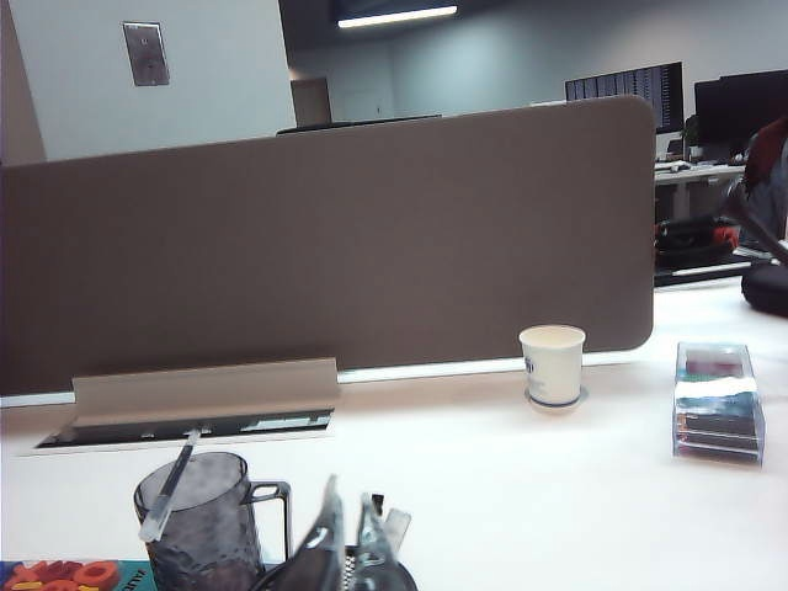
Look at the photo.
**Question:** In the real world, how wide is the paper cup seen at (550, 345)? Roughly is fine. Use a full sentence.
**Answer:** A gripper closing on the paper cup seen at (550, 345) needs an opening of about 0.06 m.

